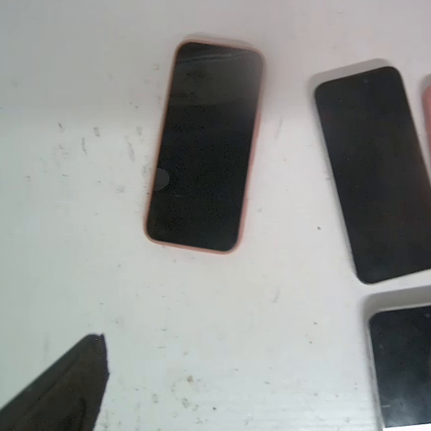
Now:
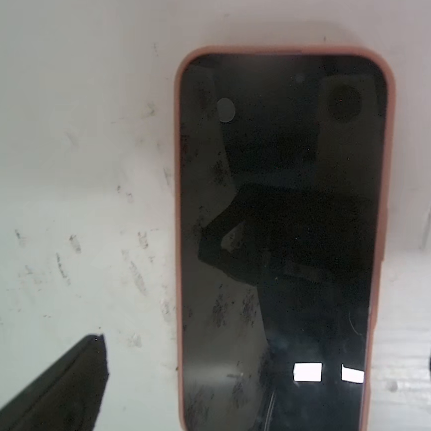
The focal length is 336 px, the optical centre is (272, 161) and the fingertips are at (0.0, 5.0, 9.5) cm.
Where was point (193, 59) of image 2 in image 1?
[185, 43]
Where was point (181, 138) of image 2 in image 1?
[173, 76]
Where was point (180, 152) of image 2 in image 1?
[170, 89]
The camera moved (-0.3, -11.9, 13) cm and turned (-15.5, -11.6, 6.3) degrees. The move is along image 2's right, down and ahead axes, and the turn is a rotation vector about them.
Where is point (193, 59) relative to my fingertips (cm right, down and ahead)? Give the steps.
In image 1: (185, 43)
Lens distortion: small, but non-square pixels can throw off triangulation
Depth by eye ≈ 11.4 cm
Right of the camera ≈ -2.7 cm
Down from the camera ≈ -3.2 cm
From the fingertips = (right, down, depth) − fingertips = (-2.7, -3.2, 11.4) − (0.0, 5.0, 9.5) = (-2.7, -8.2, 1.9) cm
Between the fingers? no
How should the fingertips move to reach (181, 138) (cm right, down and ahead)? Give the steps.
In image 1: (173, 76)
Lens distortion: small
With the camera's turn undone = (173, 76) rotated by (15.5, 11.6, -6.3) degrees = (223, -15)
Disparity in y = -15 − 138 = -153 px
Pixels from centre = -15 − 161 = -176 px
Depth = (focal length × move down − pixels from centre × move ahead) ÷ disparity = (336 × (-11.9) − (-176) × 13) ÷ (-153) = (-3998.4 − (-2288)) ÷ (-153) = -1710.4 ÷ (-153) = 11.2 cm
Right of the camera = (x − centre x) × depth ÷ focal length = (181 − 272) × 11.2 ÷ 336 = -3.0 cm
Down from the camera = (y − centre y) × depth ÷ focal length = (138 − 161) × 11.2 ÷ 336 = -0.8 cm
From the fingertips = (right, down, depth) − fingertips = (-3.0, -0.8, 11.2) − (0.0, 5.0, 9.5) = (-3.0, -5.8, 1.7) cm
Between the fingers? no
